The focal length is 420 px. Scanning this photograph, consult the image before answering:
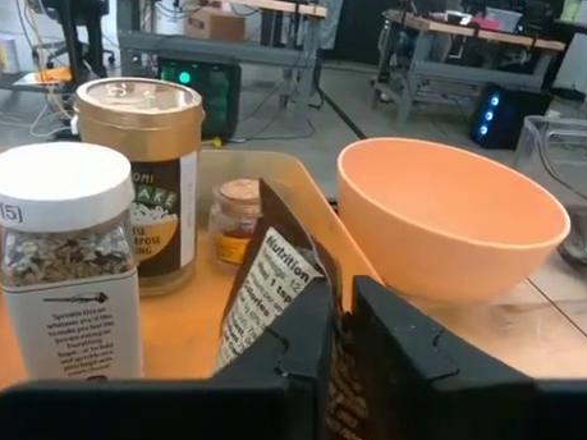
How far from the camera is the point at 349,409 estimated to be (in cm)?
9.0

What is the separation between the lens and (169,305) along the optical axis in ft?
0.778

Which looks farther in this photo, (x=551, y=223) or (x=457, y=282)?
(x=551, y=223)

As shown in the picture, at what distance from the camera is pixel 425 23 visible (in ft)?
9.901

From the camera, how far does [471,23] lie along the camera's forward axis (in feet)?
9.915

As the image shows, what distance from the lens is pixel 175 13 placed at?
287.2 cm

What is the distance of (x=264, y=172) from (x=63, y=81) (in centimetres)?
292.8

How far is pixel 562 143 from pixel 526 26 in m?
3.635

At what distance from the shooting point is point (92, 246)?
141 millimetres

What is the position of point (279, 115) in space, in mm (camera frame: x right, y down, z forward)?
(-108, -819, 3271)

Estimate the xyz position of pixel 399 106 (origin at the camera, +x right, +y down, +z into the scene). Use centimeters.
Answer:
(87.2, -92.8, 337.5)

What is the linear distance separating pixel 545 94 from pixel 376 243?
12.010ft

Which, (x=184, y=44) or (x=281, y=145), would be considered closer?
(x=184, y=44)

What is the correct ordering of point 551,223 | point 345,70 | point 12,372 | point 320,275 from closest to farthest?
point 320,275 → point 12,372 → point 551,223 → point 345,70

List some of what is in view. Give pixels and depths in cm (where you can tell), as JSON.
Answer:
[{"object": "white-lidded spice jar", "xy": [63, 265], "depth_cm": 13.9}, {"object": "small jar", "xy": [237, 218], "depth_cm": 25.6}, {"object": "label", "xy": [267, 290]}, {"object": "gold-lidded jar", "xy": [141, 180]}]

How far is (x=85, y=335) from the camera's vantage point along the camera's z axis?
0.503ft

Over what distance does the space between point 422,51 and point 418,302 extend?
327.8cm

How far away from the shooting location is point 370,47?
4.995 meters
